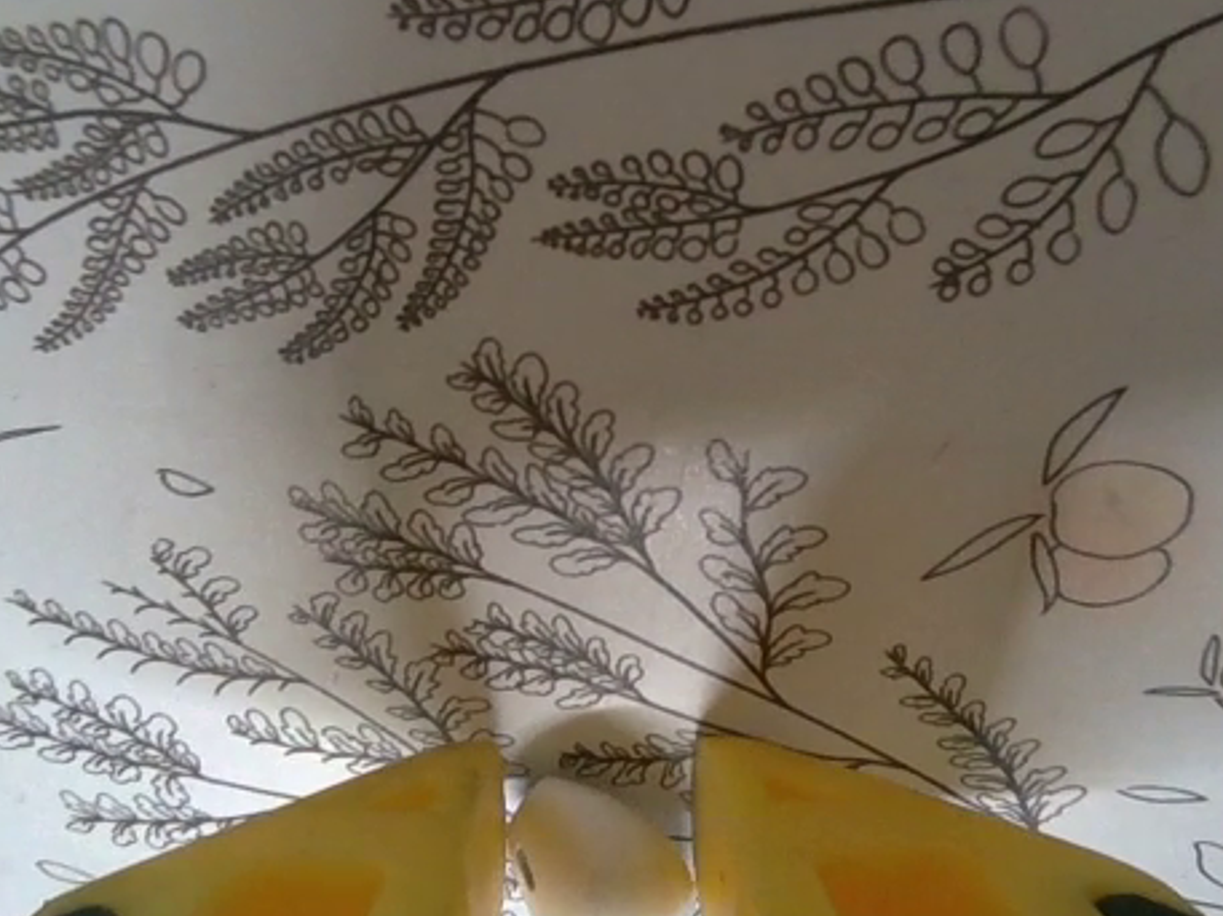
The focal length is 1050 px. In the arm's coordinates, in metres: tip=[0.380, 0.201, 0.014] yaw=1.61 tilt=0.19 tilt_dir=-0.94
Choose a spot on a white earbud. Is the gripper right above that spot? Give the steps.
White earbud: at (595, 877)
Spot straight below the gripper: (599, 786)
Offset right in the picture ≈ 0.000 m
Offset up in the picture ≈ -0.004 m
Picture right, in the arm's axes = (cos(yaw), sin(yaw)) = (cos(1.61), sin(1.61)) = (-0.039, 0.999)
Picture up, in the arm's axes = (-sin(yaw), cos(yaw)) = (-0.999, -0.039)
Move = offset right × picture right + offset up × picture up = 0.000 × (-0.039, 0.999) + (-0.004) × (-0.999, -0.039) = (0.004, 0.000) m
New position = tip + move = (0.380, 0.201) + (0.004, 0.000) = (0.384, 0.201) m
Length of the move = √(0.004² + 0.000²) = 0.004 m
Lined up (within 0.02 m)? 0.004 < 0.02, so yes
